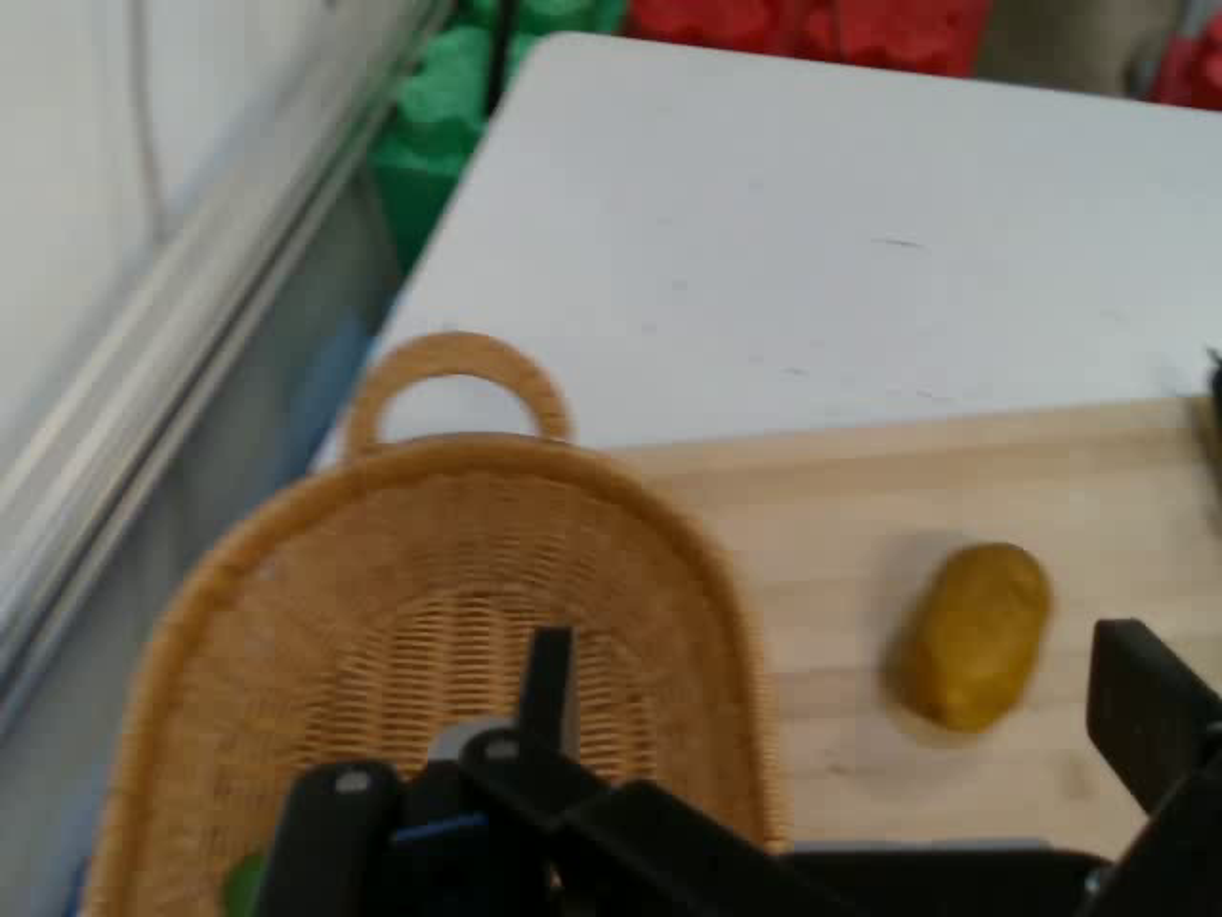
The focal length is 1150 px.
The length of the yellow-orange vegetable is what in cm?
8.9
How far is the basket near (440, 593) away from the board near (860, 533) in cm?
21.5
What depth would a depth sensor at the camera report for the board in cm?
59.4
